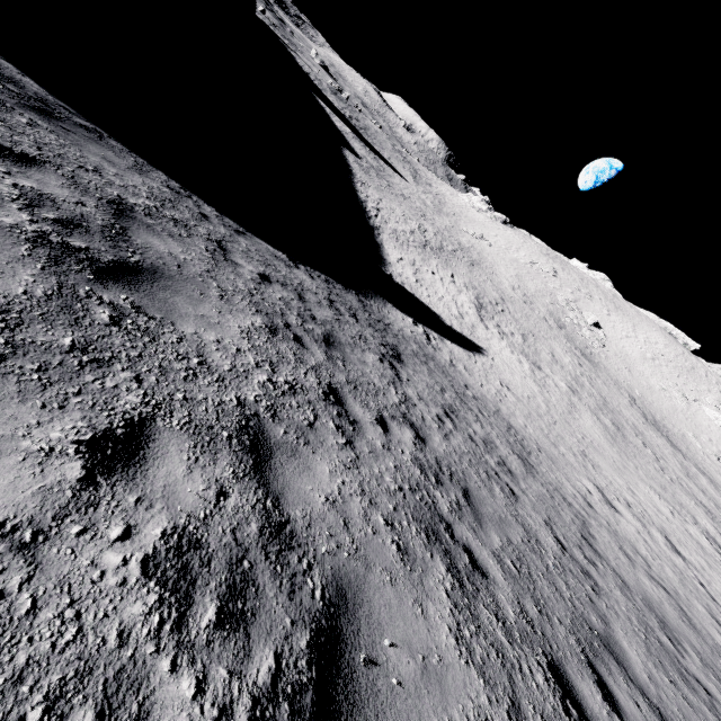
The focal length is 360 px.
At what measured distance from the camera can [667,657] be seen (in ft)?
20.6

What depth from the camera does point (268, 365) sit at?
4.72m

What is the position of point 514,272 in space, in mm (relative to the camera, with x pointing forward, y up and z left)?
(55031, 13500, -23474)

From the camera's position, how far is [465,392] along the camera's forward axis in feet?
47.2

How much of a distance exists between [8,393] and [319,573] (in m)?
2.34

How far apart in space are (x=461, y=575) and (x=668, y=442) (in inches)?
1684

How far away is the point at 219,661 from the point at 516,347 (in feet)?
101

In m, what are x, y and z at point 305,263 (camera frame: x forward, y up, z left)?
(12.82, 3.47, 1.94)

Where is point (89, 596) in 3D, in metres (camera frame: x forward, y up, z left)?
(1.69, -1.11, 1.27)

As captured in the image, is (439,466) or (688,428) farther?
(688,428)

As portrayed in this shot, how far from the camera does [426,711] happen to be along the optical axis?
2420 mm

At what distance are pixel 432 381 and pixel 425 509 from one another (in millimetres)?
7507

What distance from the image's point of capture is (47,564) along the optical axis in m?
1.68

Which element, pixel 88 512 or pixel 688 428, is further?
pixel 688 428

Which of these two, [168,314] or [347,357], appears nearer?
[168,314]

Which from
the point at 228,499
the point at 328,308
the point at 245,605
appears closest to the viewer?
the point at 245,605

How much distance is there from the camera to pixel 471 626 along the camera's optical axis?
3420mm

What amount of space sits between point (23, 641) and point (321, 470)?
2.47 m

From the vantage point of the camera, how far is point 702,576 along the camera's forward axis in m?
13.3

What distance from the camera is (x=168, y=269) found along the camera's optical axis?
4.81 metres

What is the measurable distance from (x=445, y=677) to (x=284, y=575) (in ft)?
5.00

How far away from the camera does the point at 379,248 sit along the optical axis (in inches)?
1084

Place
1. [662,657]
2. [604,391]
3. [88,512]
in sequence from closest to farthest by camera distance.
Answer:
[88,512]
[662,657]
[604,391]
